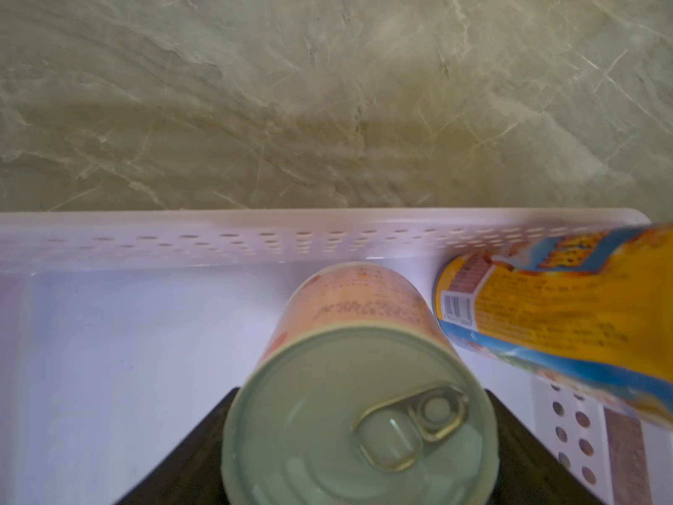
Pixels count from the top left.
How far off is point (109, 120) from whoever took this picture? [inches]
approximately 7.0 inches

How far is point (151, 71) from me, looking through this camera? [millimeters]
approximately 183 millimeters

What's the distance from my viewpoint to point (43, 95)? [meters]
approximately 0.174 meters

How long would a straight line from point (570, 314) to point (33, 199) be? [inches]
approximately 10.6 inches

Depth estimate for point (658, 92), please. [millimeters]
approximately 245 millimeters

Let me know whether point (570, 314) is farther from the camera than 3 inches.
yes

